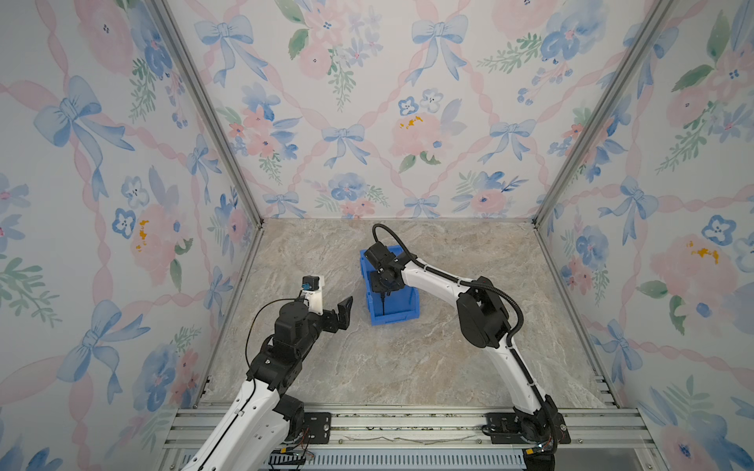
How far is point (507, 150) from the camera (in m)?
1.01
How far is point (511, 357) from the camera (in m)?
0.62
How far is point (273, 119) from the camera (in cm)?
93.2
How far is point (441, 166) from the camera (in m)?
1.07
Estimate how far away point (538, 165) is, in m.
1.06
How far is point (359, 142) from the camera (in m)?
1.00
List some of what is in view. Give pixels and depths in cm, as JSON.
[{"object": "aluminium base rail", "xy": [353, 428], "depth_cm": 76.9}]
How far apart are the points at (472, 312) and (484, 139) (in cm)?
66.0
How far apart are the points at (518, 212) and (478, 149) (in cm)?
37.8
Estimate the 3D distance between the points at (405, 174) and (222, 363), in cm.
86.5
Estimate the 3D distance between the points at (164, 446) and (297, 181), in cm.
87.4
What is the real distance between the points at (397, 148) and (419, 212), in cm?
31.2
